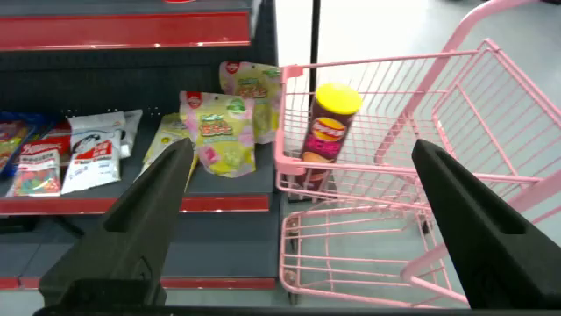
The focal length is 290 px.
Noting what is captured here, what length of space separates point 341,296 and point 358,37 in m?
2.031

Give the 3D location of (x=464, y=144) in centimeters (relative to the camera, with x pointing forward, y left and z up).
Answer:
(144.1, -93.3, 6.9)

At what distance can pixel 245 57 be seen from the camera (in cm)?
73.0

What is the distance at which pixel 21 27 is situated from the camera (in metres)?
0.381

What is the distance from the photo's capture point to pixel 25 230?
106.9 cm

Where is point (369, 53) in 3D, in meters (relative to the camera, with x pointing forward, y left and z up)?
(2.145, -0.679, 0.784)

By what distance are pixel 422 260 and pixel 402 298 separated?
1.563ft

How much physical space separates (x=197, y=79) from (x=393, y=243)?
0.928 m

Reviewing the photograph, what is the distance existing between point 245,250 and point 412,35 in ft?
7.245

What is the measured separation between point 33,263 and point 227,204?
825 millimetres

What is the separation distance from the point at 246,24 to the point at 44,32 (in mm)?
271

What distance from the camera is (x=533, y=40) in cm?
224.0

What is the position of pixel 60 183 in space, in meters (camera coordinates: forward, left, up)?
(0.713, 0.544, -0.062)

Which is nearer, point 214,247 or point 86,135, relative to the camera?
point 86,135

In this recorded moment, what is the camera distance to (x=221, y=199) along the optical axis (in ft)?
2.236

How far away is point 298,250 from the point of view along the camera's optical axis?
3.436ft

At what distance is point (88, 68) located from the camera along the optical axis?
76.0 centimetres

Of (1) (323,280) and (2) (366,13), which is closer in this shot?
(1) (323,280)

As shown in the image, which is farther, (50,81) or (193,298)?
(193,298)

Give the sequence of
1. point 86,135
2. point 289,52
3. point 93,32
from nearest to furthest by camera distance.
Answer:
point 93,32 < point 86,135 < point 289,52

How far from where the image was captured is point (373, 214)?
118.0cm

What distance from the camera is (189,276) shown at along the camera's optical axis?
943mm

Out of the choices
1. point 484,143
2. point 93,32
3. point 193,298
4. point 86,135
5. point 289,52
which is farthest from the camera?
point 289,52
